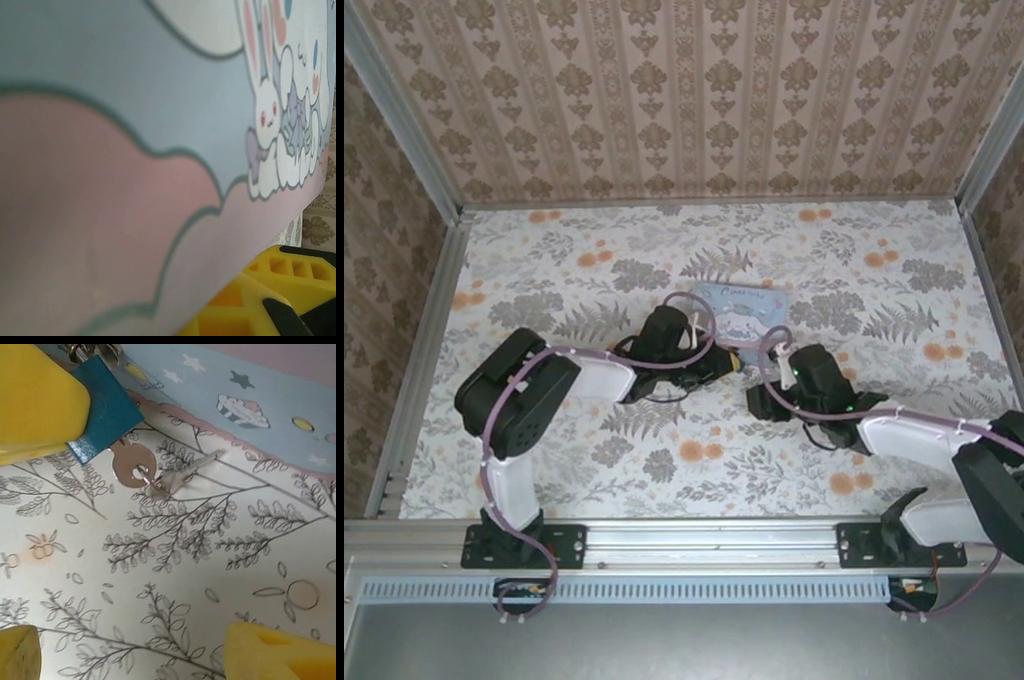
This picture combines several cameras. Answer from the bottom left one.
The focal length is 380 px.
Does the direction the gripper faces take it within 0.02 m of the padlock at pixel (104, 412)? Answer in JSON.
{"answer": false}
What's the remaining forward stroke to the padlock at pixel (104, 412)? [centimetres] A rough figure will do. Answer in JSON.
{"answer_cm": 4}
